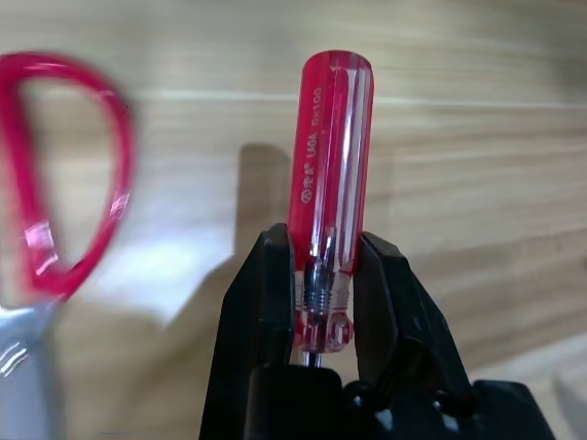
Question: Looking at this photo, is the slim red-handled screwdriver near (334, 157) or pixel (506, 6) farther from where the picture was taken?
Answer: pixel (506, 6)

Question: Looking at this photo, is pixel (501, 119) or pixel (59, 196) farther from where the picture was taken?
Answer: pixel (501, 119)

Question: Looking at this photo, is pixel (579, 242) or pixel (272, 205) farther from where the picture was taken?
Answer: pixel (579, 242)

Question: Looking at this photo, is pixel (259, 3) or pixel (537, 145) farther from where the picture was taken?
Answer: pixel (537, 145)

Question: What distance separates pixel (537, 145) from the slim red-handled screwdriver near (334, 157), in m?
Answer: 0.167

